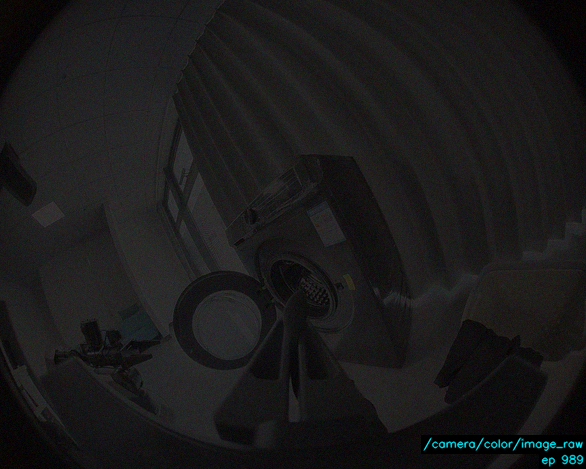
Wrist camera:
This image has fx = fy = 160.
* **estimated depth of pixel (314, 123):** 29 inches
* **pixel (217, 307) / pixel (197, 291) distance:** 4 inches
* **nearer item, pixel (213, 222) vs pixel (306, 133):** Pixel (306, 133)
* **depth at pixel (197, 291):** 22 inches
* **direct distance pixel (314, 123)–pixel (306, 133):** 3 inches
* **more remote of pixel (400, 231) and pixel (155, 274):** Pixel (155, 274)
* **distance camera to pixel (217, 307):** 23 inches
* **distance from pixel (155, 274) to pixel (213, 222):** 89 inches
